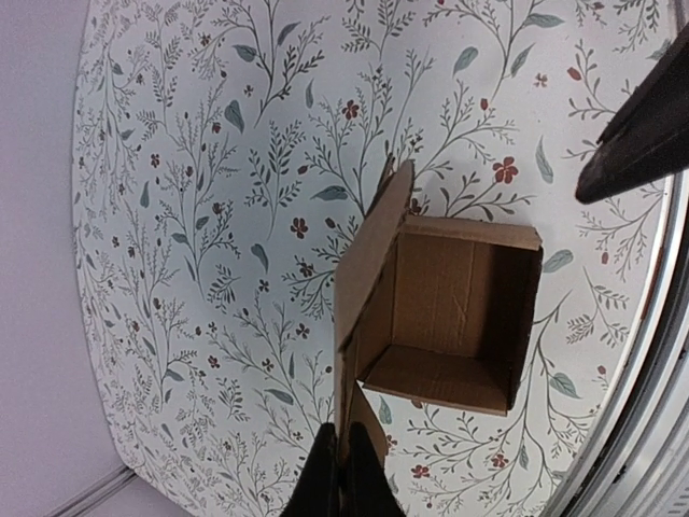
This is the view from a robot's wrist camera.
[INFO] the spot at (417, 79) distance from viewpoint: 241 mm
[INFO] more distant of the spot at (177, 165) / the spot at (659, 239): the spot at (177, 165)
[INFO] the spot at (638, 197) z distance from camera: 193 mm
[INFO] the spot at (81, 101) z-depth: 420 mm
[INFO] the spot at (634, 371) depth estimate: 213 mm
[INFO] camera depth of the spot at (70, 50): 396 mm
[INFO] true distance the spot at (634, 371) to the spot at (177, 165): 462 mm
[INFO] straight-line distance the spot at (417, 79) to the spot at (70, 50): 528 mm
